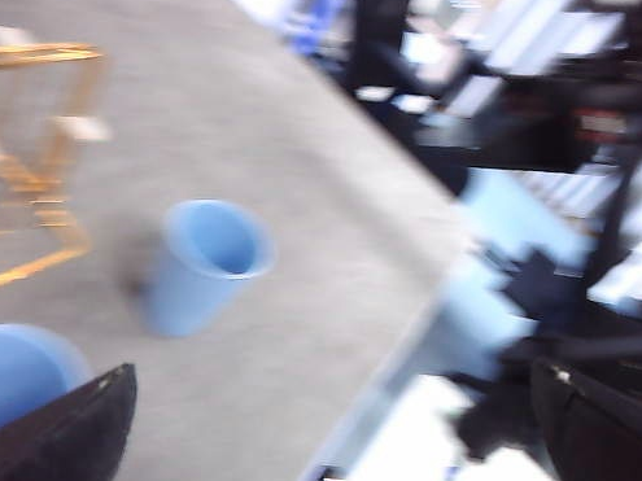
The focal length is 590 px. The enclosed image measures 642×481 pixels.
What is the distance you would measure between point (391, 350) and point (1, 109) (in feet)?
1.547

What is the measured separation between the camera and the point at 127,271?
0.545m

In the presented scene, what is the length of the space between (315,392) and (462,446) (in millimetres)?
174

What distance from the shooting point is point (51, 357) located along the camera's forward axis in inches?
13.76

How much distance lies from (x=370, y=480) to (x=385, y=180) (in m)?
0.493

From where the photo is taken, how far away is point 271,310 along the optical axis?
607 millimetres

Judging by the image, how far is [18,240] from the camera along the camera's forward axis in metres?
0.505

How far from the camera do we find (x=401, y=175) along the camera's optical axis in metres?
0.949

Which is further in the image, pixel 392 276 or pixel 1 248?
pixel 392 276

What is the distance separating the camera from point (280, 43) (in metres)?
1.021

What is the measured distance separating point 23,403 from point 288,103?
0.635 meters

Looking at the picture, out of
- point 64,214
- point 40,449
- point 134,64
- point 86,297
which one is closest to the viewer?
point 40,449

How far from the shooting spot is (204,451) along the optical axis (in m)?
0.468

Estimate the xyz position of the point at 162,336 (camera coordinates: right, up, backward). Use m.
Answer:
(-0.139, -0.085, -0.520)

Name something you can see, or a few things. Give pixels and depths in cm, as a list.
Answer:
- cup rack (8, 58): 38.9 cm

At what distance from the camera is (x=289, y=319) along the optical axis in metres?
0.613

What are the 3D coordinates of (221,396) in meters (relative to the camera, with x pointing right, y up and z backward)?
(-0.087, -0.135, -0.509)

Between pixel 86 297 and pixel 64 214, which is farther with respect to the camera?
pixel 64 214
